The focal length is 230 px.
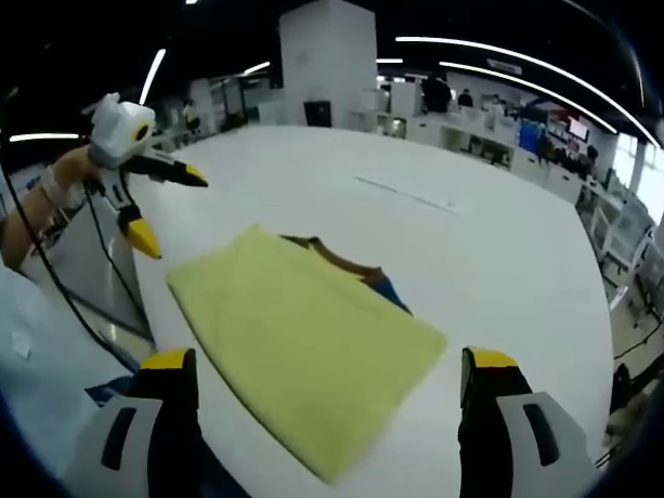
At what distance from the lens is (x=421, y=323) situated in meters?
0.244

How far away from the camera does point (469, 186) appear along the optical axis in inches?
22.38

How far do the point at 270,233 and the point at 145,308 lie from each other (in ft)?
0.842

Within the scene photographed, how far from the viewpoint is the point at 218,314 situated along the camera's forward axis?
25.6 cm

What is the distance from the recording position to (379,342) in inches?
8.96

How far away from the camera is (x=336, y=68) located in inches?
89.21

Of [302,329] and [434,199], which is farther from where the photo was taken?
[434,199]

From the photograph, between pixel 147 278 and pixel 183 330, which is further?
pixel 147 278

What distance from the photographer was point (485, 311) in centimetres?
24.7

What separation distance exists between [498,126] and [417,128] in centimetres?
87.8

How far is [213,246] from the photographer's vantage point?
38.1cm

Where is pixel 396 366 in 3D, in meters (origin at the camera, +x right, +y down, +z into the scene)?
(0.066, 0.118, 0.204)

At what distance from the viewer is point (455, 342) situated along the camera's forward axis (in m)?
0.219

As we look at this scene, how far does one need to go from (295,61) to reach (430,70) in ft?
11.465

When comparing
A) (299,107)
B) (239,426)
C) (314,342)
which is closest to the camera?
(239,426)

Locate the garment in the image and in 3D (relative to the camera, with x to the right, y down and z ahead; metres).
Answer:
(299, 338), at (-0.035, 0.097, 0.235)

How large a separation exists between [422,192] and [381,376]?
0.460m

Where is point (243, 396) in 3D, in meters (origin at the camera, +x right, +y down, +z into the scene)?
(-0.086, 0.144, 0.178)
